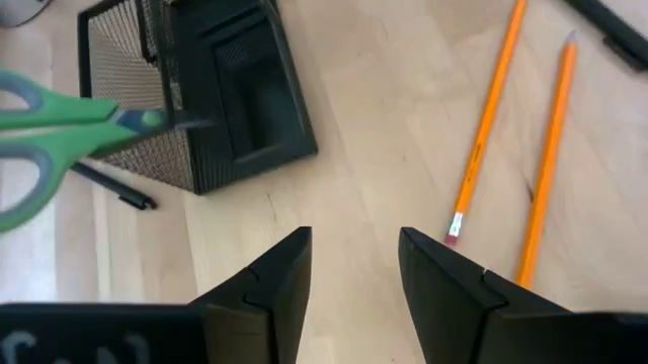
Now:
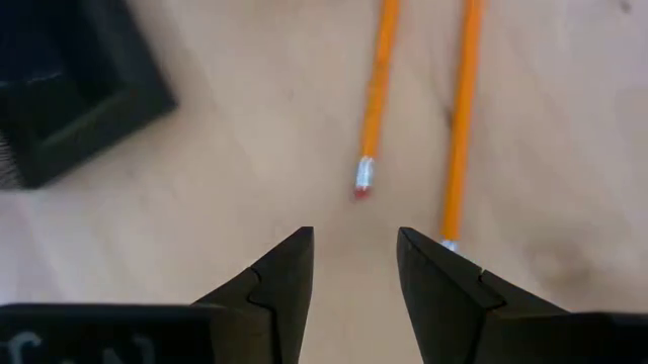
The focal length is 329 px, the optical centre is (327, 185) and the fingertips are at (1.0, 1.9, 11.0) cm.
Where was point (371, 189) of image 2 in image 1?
[459, 239]
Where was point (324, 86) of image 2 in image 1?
[431, 157]
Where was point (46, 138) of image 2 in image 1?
[235, 158]
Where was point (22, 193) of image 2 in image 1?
[189, 197]
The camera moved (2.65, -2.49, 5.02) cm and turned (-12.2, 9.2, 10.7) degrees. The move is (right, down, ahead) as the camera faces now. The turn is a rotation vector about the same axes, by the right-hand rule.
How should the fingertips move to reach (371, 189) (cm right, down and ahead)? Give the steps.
Same point in image 1: (459, 239)
Lens distortion: small
Corrected for the turn = (459, 239) rotated by (12.2, -9.2, -10.7) degrees = (401, 149)
Disparity in y = 149 - 189 = -40 px
Pixels from centre = 149 - 185 = -36 px
Depth = (focal length * move down - pixels from centre * move ahead) / disparity = (329 * (-2.49) - (-36) * 5.02) / (-40) = (-819.21 - (-180.72)) / (-40) = -638.49 / (-40) = 16.0 cm
Right of the camera = (x - centre x) * depth / focal length = (371 - 327) * 16.0 / 329 = 2.1 cm
Down from the camera = (y - centre y) * depth / focal length = (189 - 185) * 16.0 / 329 = 0.2 cm
From the fingertips = (right, down, depth) - fingertips = (2.1, 0.2, 16.0) - (1.0, 1.9, 11.0) = (1.1, -1.7, 5.0) cm
Between the fingers? no
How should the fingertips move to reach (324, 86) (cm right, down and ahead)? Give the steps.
Same point in image 1: (431, 157)
Lens distortion: small
Corrected for the turn = (431, 157) rotated by (12.2, -9.2, -10.7) degrees = (365, 72)
Disparity in x = 365 - 324 = 41 px
Pixels from centre = 365 - 327 = 38 px
Depth = (focal length * move right - pixels from centre * move ahead) / disparity = (329 * 2.65 - 38 * 5.02) / 41 = (871.85 - 190.76) / 41 = 681.09 / 41 = 16.6 cm
Right of the camera = (x - centre x) * depth / focal length = (324 - 327) * 16.6 / 329 = -0.2 cm
Down from the camera = (y - centre y) * depth / focal length = (86 - 185) * 16.6 / 329 = -5.0 cm
From the fingertips = (right, down, depth) - fingertips = (-0.2, -5.0, 16.6) - (1.0, 1.9, 11.0) = (-1.2, -6.9, 5.6) cm
Between the fingers? no
